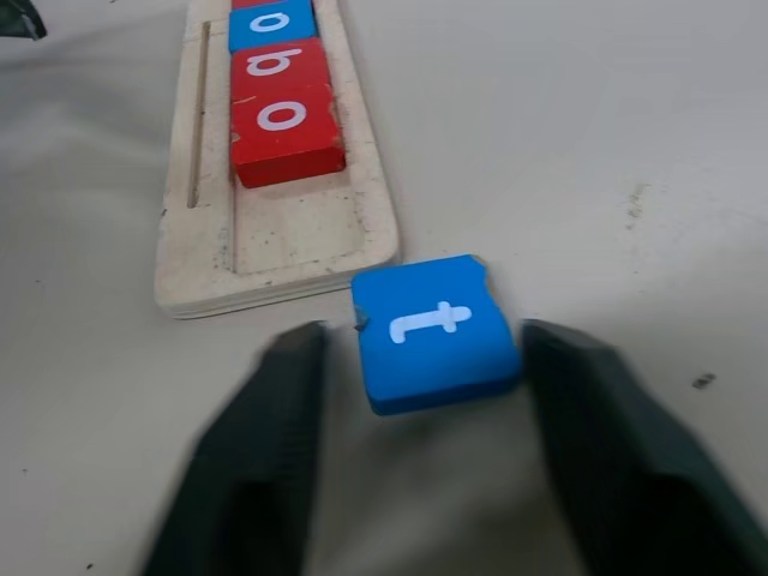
Sweeping the gripper from the image's left edge toward its right edge, which object does it meet first, the blue block @ column 436, row 336 or the red block @ column 286, row 135?
the red block

If the red block @ column 286, row 135 is nudged a bit to the left in the camera view, does the horizontal gap between it and the blue block @ column 436, row 336 shrink?
no

